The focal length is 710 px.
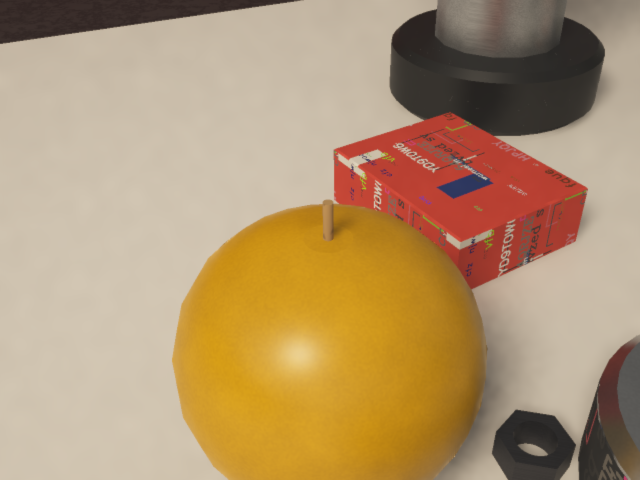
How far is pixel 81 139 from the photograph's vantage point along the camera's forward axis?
14.97 inches

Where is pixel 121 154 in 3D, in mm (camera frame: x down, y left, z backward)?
(-44, 102, -366)

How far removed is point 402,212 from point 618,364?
10.9 cm

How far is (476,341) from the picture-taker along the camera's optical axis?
172mm

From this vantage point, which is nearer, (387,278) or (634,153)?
(387,278)

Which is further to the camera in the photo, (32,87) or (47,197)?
(32,87)

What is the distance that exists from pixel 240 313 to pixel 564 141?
0.864 feet

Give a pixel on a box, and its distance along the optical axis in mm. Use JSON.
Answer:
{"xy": [463, 193], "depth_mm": 279}

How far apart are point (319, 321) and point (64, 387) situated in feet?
0.397

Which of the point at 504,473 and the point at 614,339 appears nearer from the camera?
the point at 504,473

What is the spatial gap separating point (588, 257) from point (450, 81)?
123mm

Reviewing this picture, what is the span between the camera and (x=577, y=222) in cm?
29.0

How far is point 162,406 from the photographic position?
22.9 cm

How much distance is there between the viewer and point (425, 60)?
1.225 feet

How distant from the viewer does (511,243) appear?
272mm

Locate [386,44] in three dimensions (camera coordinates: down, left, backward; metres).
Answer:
(-0.134, -0.045, -0.488)

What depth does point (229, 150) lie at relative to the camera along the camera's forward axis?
36.8 centimetres

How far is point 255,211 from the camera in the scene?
1.052ft
